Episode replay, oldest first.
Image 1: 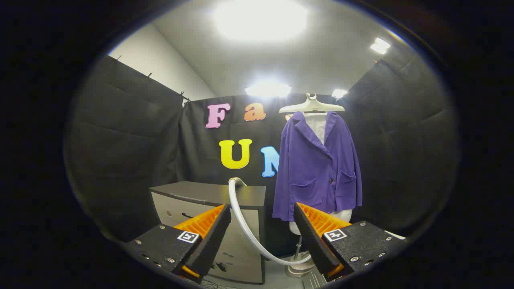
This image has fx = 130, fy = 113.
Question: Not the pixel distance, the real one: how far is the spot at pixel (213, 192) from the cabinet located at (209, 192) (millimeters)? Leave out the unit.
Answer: 22

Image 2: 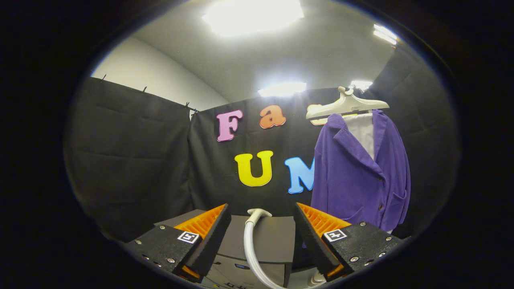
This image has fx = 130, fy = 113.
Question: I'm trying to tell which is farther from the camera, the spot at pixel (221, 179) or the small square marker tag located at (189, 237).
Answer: spot at pixel (221, 179)

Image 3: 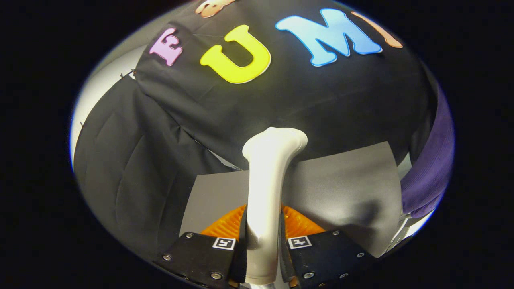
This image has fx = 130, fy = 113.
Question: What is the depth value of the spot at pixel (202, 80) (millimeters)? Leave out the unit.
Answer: 504

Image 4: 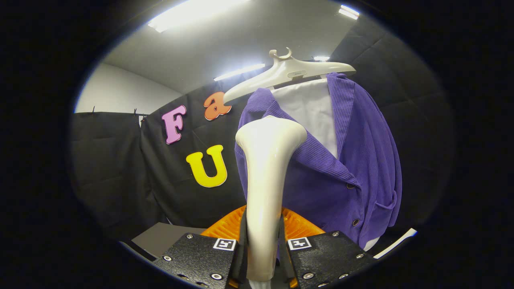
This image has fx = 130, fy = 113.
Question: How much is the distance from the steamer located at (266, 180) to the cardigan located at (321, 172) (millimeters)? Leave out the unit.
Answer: 128

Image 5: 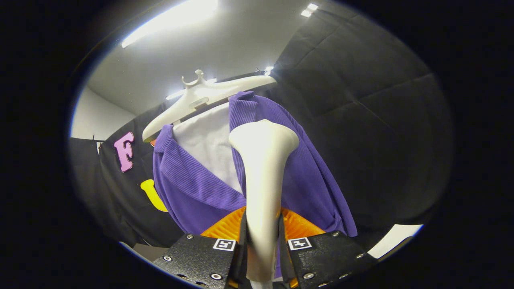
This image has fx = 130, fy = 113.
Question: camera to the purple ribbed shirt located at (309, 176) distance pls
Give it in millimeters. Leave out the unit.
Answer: 189

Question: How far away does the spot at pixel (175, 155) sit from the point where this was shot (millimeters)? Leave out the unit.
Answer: 191

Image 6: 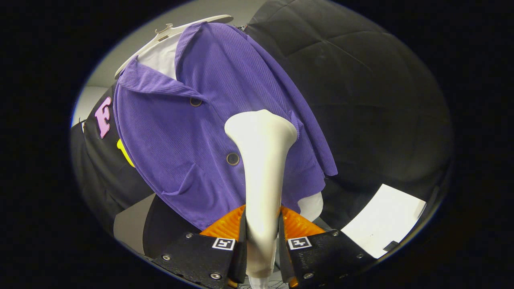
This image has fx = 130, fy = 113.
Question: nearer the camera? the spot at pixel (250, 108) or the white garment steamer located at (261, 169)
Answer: white garment steamer located at (261, 169)

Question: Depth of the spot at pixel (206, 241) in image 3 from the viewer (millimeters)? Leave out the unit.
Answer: 61

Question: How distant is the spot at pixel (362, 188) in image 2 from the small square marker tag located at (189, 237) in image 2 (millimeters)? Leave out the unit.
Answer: 434

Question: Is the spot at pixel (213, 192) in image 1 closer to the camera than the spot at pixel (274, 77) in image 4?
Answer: no

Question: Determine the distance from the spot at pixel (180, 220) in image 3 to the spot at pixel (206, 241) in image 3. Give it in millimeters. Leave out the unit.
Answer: 903

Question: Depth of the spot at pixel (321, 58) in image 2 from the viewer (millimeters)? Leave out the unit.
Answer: 1468

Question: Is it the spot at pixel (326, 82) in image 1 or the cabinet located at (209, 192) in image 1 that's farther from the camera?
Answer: spot at pixel (326, 82) in image 1

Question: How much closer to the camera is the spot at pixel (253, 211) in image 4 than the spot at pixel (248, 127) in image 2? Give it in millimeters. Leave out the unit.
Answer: 948

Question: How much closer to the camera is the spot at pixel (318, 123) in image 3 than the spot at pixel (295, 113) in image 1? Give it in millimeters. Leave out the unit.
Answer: 102

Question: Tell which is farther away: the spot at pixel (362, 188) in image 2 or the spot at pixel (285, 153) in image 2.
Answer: spot at pixel (285, 153) in image 2

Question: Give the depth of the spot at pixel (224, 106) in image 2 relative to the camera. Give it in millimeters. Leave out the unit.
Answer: 1126

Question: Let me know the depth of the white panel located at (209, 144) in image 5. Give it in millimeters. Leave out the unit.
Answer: 216

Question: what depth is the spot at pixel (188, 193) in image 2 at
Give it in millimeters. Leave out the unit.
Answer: 915

